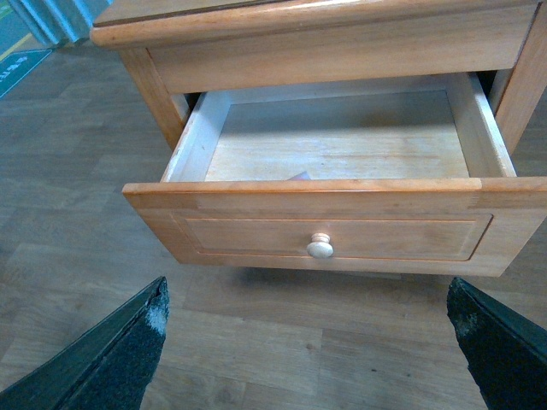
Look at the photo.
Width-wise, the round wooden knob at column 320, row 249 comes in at 23 mm.
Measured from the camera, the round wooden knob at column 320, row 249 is 325 mm away.
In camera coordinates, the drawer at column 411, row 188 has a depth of 263 mm.
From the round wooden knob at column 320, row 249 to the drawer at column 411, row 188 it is 104 mm.
